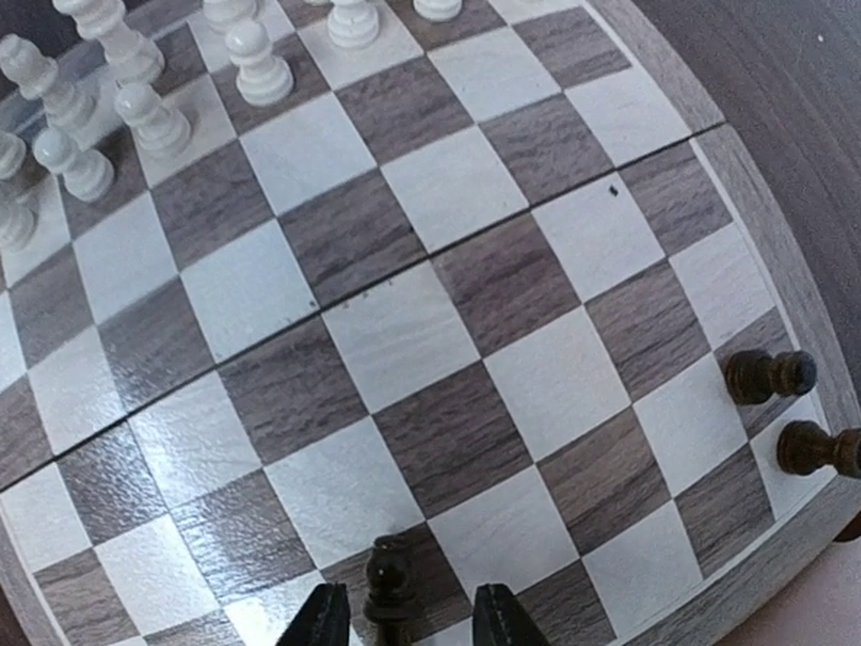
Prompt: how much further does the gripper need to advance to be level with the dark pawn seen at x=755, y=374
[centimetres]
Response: 3.5 centimetres.

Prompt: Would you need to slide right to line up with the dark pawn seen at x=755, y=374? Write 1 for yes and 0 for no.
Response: 1

